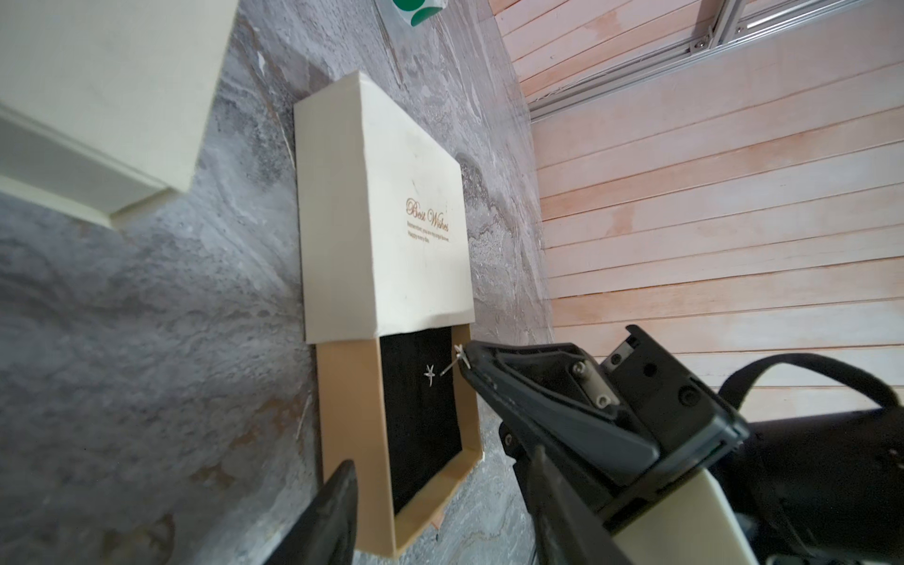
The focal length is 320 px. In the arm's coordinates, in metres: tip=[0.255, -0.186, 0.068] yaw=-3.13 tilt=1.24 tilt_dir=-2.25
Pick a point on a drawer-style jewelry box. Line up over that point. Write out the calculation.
Drawer-style jewelry box: pixel (386, 221)
Going straight down, the gripper lands at: (384, 463)
Offset right in the image ~ -0.013 m
Offset up in the image ~ 0.078 m
Image right, in the arm's axes = (cos(yaw), sin(yaw)) = (cos(-3.13), sin(-3.13)) = (-1.000, -0.012)
Image up, in the arm's axes = (-sin(yaw), cos(yaw)) = (0.012, -1.000)
Move = offset right * image right + offset up * image up = -0.013 * (-1.000, -0.012) + 0.078 * (0.012, -1.000) = (0.014, -0.078) m
Target = tip + move = (0.255, -0.186) + (0.014, -0.078) = (0.269, -0.264) m
Distance to move = sqrt(0.014**2 + (-0.078)**2) = 0.079 m
Lined up already (within 0.02 m)? 0.079 >= 0.02, so no
